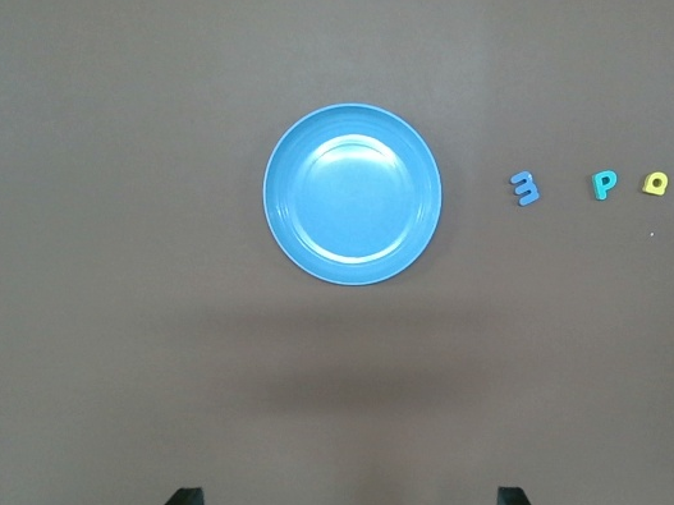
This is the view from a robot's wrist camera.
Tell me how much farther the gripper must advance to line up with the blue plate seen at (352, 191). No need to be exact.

42 cm.

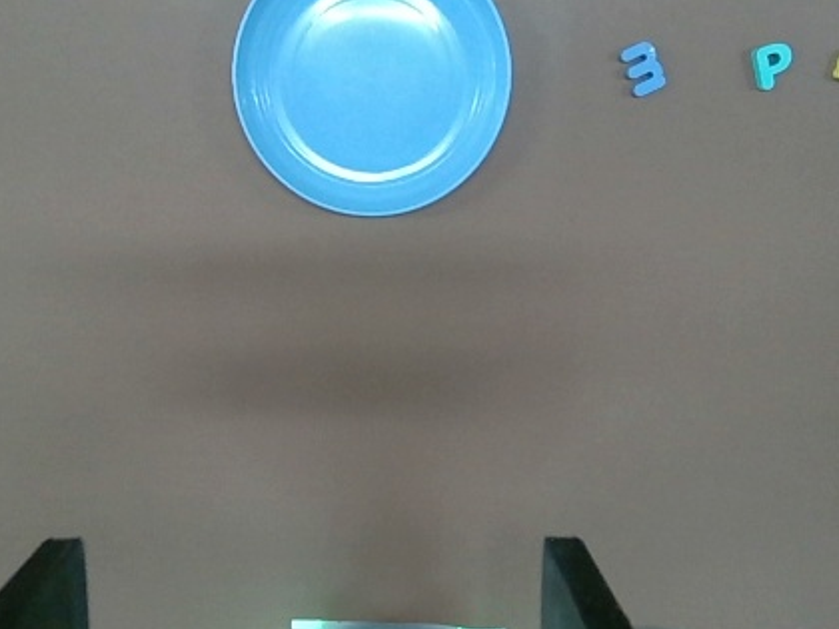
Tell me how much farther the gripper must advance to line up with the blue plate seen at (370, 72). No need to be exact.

42 cm.

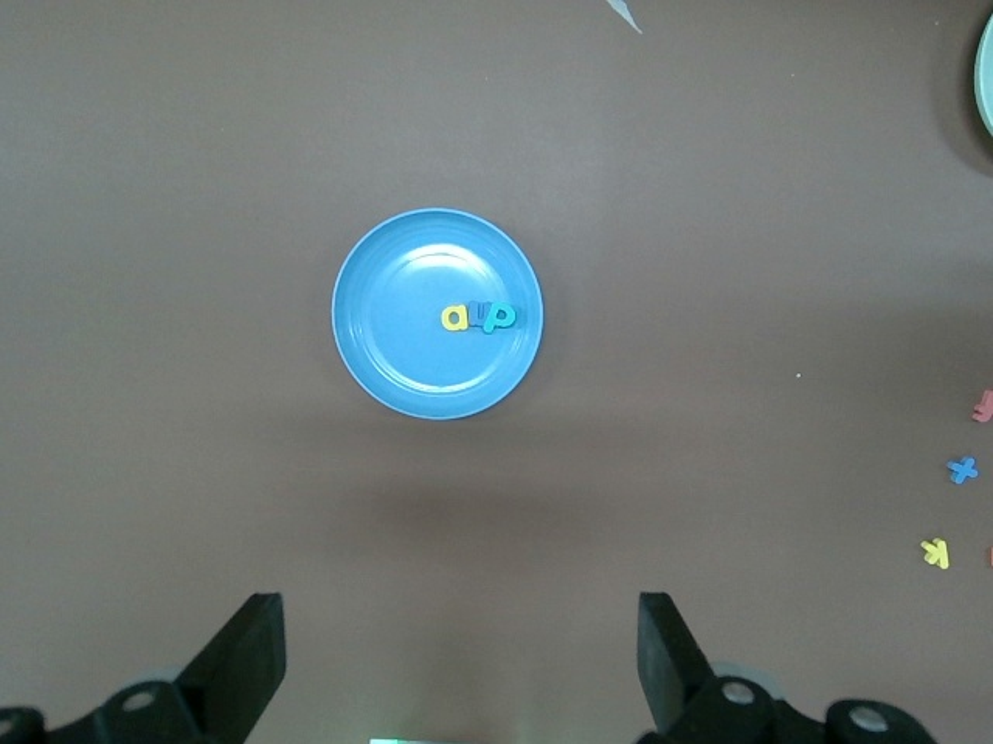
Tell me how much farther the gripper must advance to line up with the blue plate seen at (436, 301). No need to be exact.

42 cm.

